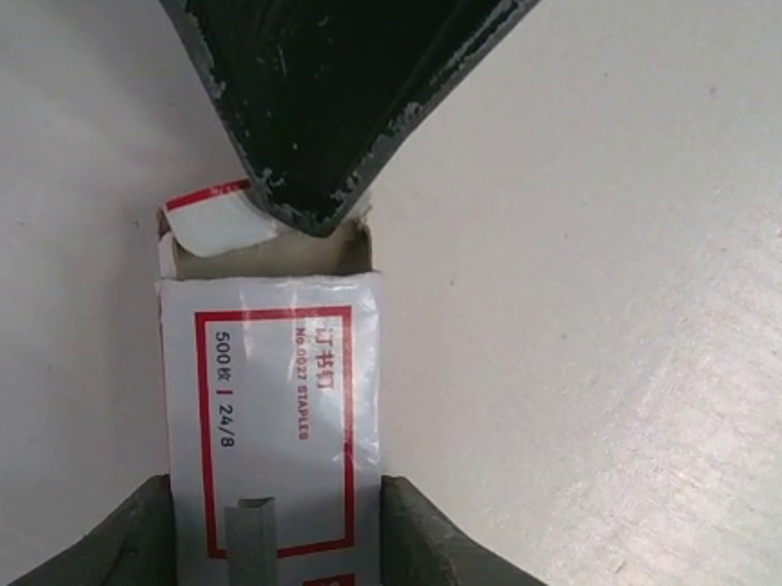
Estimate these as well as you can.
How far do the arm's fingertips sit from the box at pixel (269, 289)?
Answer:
approximately 1.6 in
